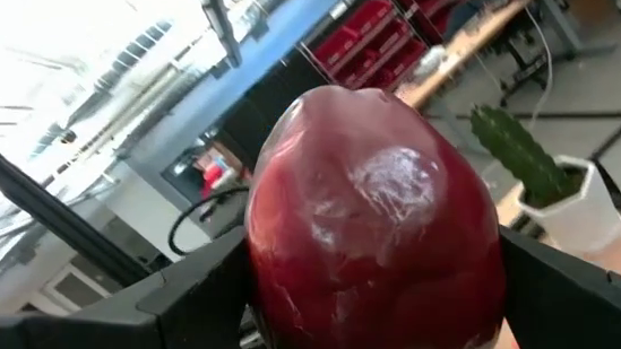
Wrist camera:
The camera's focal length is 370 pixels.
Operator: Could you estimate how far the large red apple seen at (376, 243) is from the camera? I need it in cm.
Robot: Approximately 7.3 centimeters
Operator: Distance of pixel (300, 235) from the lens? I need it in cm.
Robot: Approximately 7.7 centimeters
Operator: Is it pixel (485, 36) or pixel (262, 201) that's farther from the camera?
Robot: Pixel (485, 36)
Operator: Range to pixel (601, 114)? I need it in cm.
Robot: Approximately 215.8 centimeters
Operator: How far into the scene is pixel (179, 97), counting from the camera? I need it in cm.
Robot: Approximately 490.7 centimeters
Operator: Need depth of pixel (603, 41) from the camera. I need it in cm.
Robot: Approximately 270.3 centimeters
